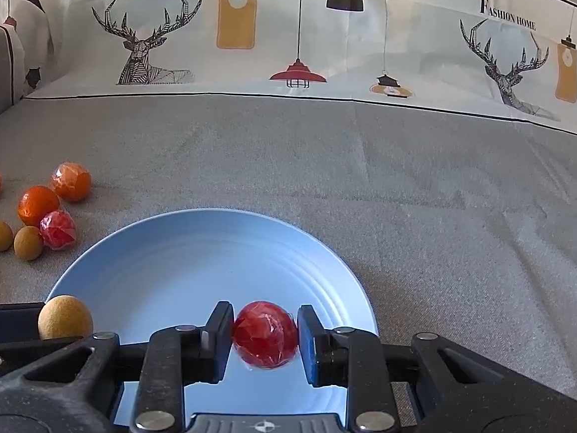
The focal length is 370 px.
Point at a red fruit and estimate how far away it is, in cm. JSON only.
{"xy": [265, 332], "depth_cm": 13.2}
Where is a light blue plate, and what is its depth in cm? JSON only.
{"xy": [162, 271], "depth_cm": 24.9}
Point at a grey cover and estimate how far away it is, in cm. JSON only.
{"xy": [520, 242], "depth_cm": 28.1}
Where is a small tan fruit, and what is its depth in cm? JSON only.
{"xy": [65, 316], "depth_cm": 13.8}
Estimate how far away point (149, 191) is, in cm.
32.7
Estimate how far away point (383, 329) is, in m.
0.225
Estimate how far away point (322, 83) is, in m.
0.503
